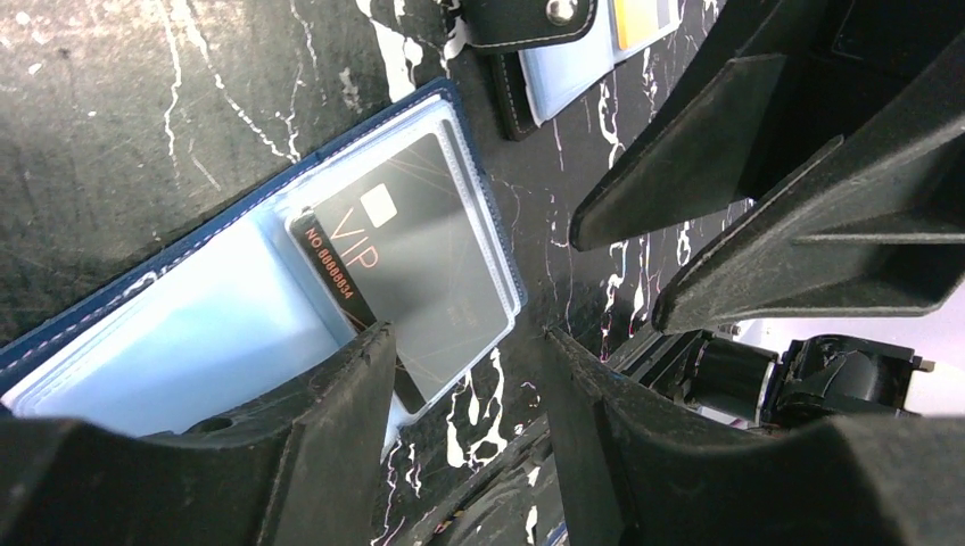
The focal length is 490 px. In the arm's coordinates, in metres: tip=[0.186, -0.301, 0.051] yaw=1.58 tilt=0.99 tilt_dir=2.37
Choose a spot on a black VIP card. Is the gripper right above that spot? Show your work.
Black VIP card: at (387, 239)
Spot straight below the gripper: (408, 316)
Error right in the picture ≈ -0.008 m
Error up in the picture ≈ 0.027 m
Picture right, in the arm's axes = (cos(yaw), sin(yaw)) = (cos(1.58), sin(1.58)) = (-0.009, 1.000)
Picture up, in the arm's axes = (-sin(yaw), cos(yaw)) = (-1.000, -0.009)
Move = error right × picture right + error up × picture up = -0.008 × (-0.009, 1.000) + 0.027 × (-1.000, -0.009) = (-0.027, -0.008) m
Target = tip + move = (0.186, -0.301) + (-0.027, -0.008) = (0.159, -0.309) m
Length of the move = √((-0.027)² + (-0.008)²) = 0.028 m
Lined up (within 0.02 m)? 0.028 ≥ 0.02, so no
